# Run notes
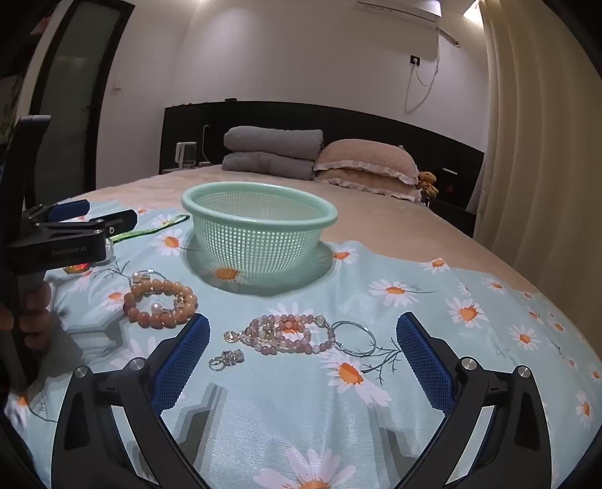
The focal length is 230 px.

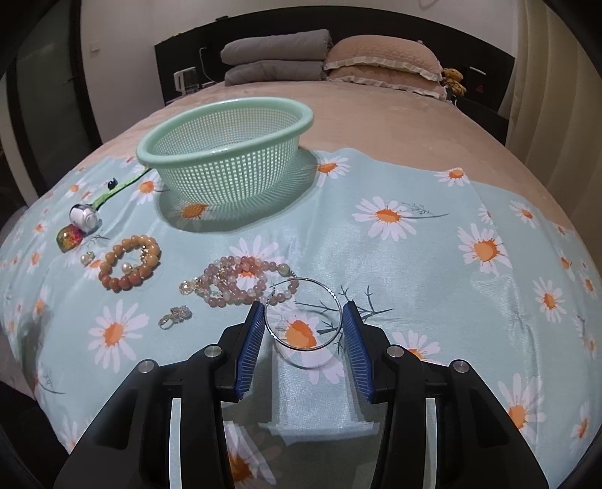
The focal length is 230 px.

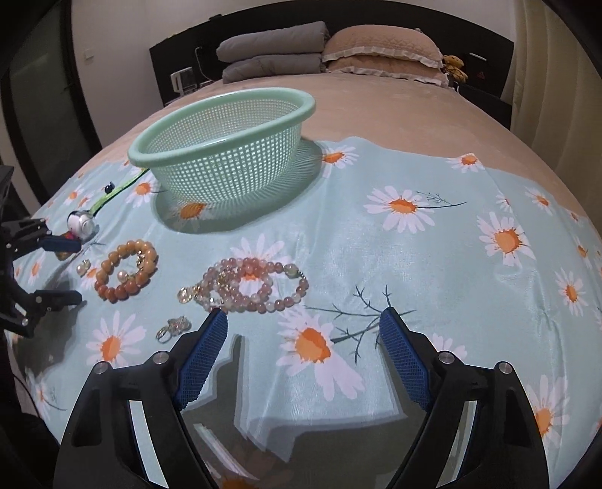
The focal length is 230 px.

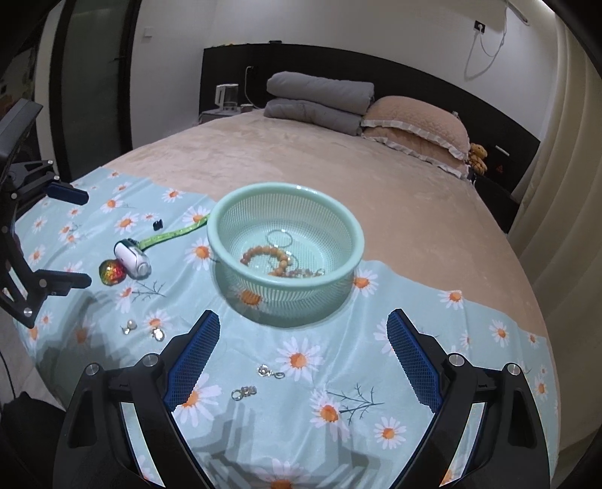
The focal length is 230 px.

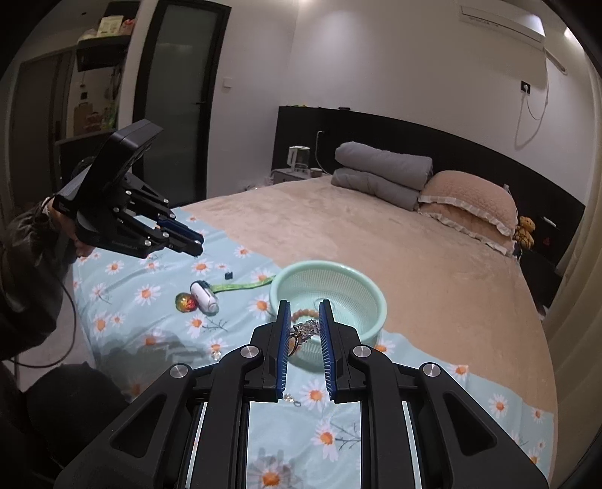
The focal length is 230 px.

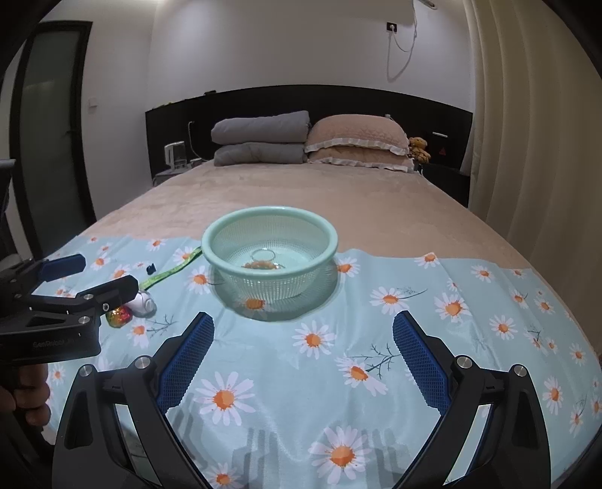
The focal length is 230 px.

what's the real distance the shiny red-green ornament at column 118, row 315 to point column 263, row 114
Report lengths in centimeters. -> 176.1 cm
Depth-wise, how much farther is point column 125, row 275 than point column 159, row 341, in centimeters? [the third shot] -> Roughly 3.9 cm farther from the camera.
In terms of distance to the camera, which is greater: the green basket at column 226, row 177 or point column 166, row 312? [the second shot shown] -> That would be the green basket at column 226, row 177.
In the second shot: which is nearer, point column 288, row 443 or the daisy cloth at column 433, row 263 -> point column 288, row 443
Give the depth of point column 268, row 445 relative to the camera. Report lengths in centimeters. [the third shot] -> I'd say 8.4 cm.
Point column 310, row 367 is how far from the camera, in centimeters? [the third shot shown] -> About 11.5 cm.
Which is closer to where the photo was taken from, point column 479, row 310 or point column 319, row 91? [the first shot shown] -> The nearer one is point column 479, row 310.
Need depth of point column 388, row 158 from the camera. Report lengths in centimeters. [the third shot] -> 23.8 cm.
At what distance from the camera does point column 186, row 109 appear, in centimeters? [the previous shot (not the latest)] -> The camera is 146.9 cm from point column 186, row 109.
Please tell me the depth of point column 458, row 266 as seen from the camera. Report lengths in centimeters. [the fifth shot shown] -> I'd estimate 72.0 cm.
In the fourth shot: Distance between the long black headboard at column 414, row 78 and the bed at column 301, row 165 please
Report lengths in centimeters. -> 129.4 cm or so.
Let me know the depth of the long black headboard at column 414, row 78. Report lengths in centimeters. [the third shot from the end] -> Around 111.5 cm.
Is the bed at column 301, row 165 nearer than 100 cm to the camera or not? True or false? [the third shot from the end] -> true
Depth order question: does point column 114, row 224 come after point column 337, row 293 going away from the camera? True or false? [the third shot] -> true
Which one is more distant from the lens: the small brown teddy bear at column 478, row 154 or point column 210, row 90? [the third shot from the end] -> Probably point column 210, row 90.
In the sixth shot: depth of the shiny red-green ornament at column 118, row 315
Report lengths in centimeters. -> Roughly 26.1 cm.
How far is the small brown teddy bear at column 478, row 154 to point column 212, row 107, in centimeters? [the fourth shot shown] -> Around 231.1 cm, point to point.
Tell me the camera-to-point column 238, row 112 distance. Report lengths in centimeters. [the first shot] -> It's 166.9 cm away.
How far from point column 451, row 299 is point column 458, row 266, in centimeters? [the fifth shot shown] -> It's about 26.7 cm.
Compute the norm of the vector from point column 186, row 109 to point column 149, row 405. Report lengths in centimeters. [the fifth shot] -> roughly 205.5 cm
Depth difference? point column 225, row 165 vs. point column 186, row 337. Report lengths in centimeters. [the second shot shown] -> By about 3.7 cm.
